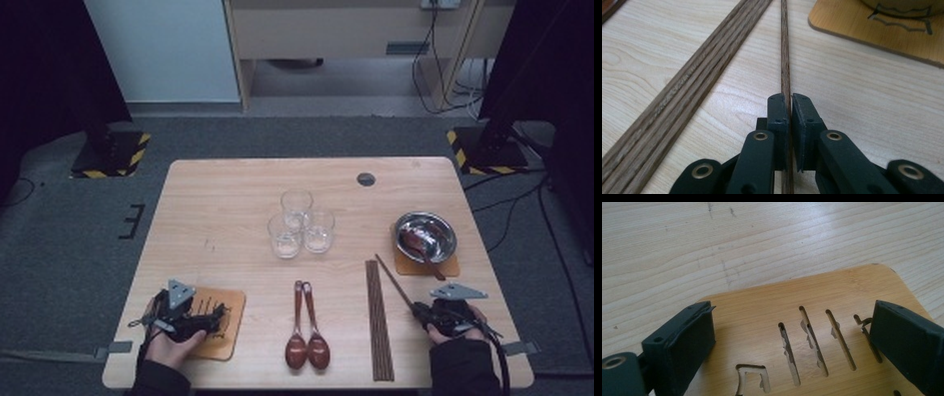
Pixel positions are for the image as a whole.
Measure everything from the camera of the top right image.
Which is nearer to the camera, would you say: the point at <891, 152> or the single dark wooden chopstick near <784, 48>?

The point at <891, 152> is closer to the camera.

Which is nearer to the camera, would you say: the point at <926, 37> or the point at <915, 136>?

The point at <915, 136> is closer to the camera.

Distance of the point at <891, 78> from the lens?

Depth: 12.2 cm.

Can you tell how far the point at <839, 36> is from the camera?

It's 14.1 cm away.

